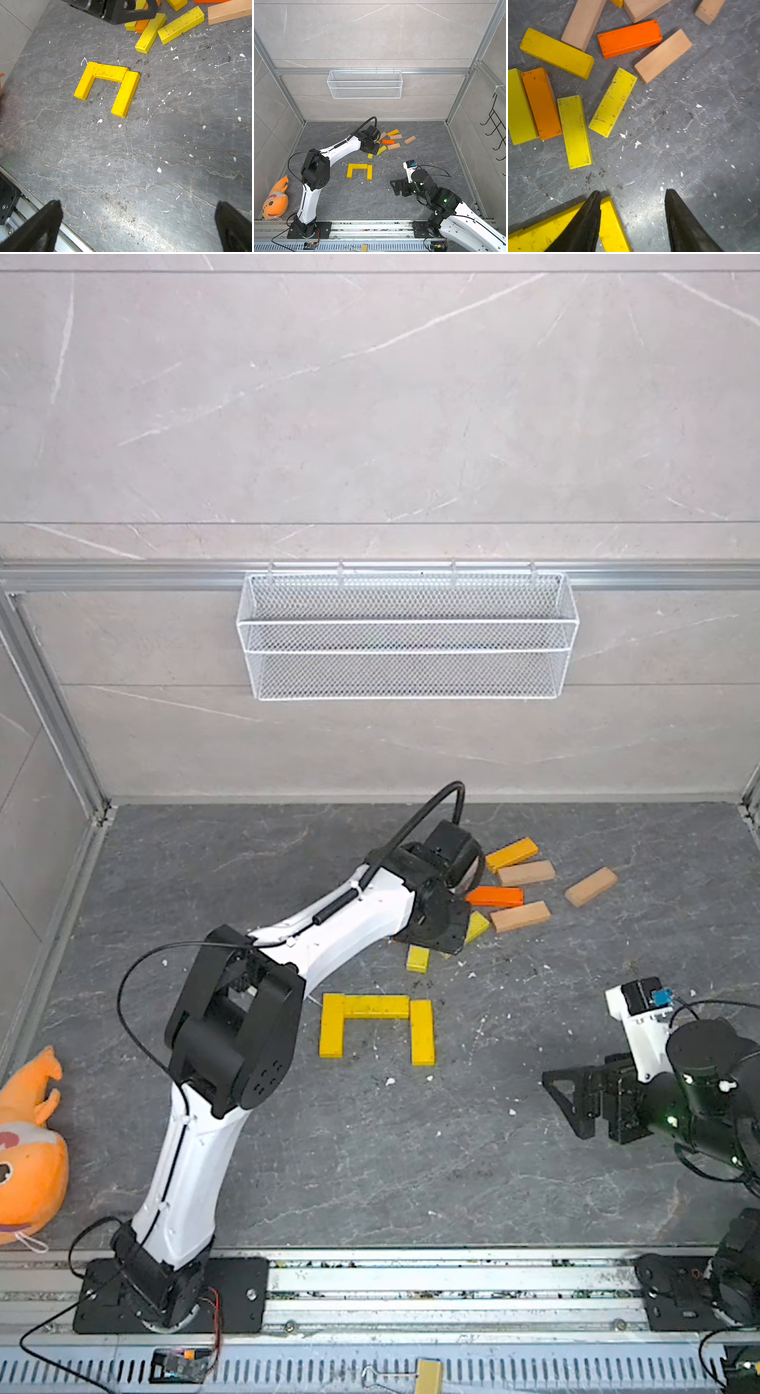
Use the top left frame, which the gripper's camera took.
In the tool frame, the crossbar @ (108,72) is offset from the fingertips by 7.4 cm to the left, 1.2 cm up and 29.7 cm forward.
